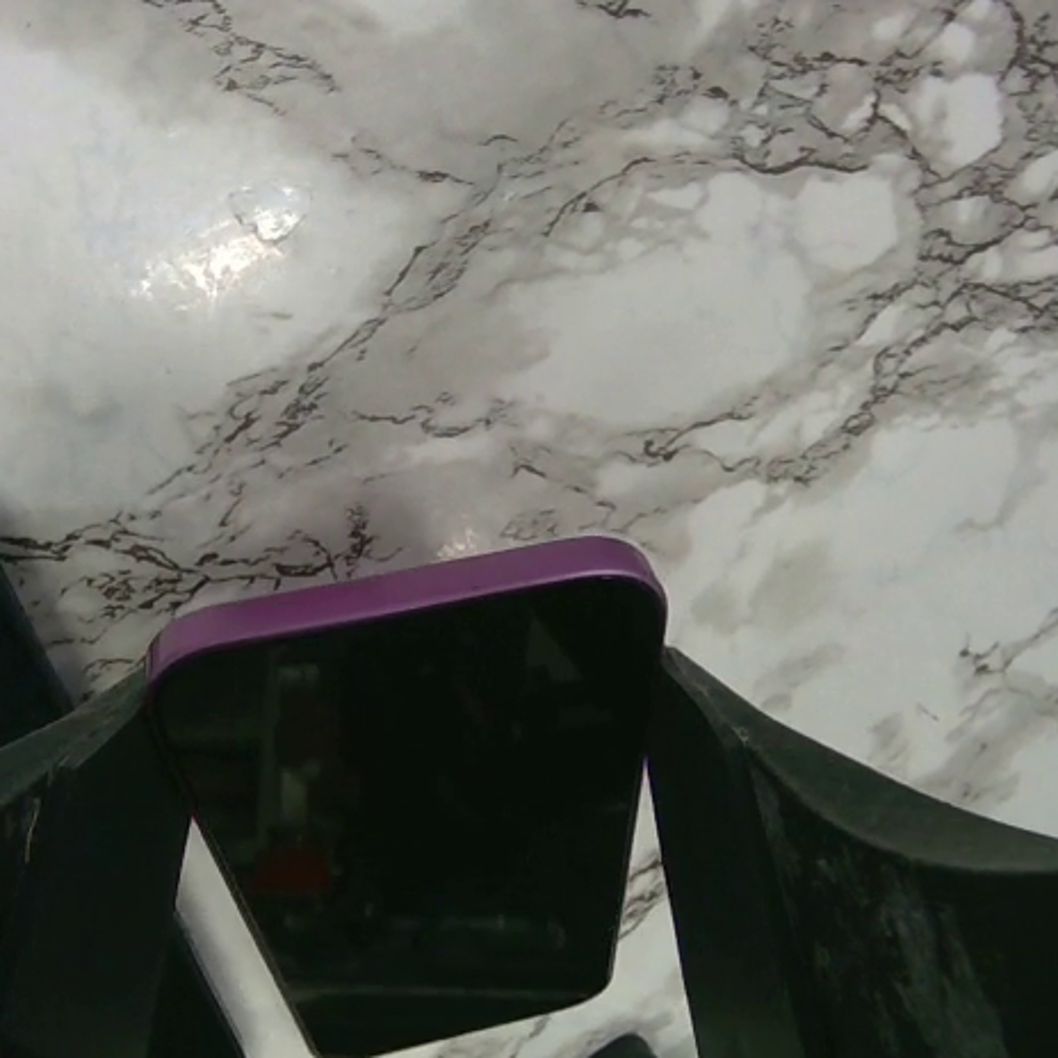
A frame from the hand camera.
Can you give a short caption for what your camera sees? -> Gripper holding a purple phone over marble
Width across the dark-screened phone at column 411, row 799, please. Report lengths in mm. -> 67 mm.
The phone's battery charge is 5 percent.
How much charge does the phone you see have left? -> 5 percent
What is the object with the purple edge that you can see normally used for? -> Calls, messages and apps
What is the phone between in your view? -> Your two dark gripper fingers
